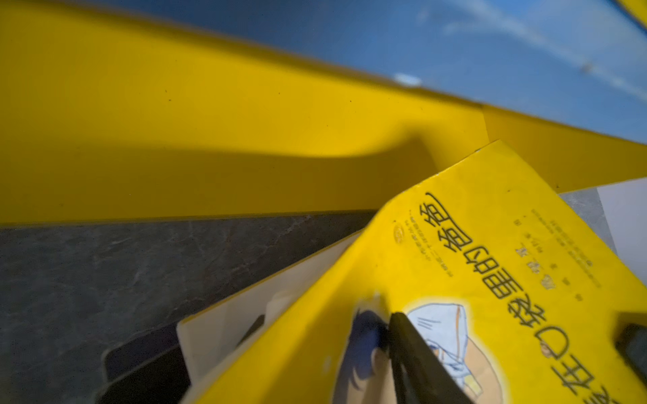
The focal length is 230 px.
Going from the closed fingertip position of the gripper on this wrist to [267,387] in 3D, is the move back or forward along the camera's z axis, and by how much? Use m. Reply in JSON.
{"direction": "back", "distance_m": 0.035}

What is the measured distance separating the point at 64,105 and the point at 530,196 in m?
0.236

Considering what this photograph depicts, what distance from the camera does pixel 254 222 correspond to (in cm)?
14.6

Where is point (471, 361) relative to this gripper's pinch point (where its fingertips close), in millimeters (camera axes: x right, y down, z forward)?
(61, 12, 0)

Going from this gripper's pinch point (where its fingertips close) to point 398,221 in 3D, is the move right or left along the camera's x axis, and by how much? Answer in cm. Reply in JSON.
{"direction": "right", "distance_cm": 3.8}

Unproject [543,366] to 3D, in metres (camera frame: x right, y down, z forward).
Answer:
(0.086, 0.062, 0.090)

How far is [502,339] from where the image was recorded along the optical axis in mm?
96

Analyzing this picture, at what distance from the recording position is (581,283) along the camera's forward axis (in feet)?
0.332

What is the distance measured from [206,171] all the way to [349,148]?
0.330 ft

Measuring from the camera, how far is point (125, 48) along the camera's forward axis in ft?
0.413

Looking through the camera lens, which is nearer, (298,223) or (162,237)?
(162,237)

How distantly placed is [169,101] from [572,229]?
21.9 cm

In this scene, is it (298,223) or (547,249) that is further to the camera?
(298,223)

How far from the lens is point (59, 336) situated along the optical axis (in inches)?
4.05

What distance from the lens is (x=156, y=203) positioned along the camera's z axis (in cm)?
12.3

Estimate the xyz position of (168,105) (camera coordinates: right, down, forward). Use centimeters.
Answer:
(-9.0, -5.0, 12.9)

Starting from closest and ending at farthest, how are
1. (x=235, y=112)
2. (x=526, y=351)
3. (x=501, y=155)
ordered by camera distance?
(x=526, y=351), (x=501, y=155), (x=235, y=112)

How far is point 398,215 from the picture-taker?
4.62 inches

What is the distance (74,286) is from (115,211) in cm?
3.6

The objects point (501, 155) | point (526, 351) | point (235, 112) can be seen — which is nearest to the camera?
point (526, 351)

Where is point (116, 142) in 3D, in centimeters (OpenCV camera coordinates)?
(-10.9, -2.7, 11.8)

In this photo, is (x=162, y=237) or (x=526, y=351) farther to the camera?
(x=162, y=237)

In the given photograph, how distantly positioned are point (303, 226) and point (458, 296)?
97 mm

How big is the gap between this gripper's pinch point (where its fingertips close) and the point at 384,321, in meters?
0.025

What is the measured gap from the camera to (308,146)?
0.532 ft

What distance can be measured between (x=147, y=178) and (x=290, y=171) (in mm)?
80

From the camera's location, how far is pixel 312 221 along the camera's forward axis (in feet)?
0.532
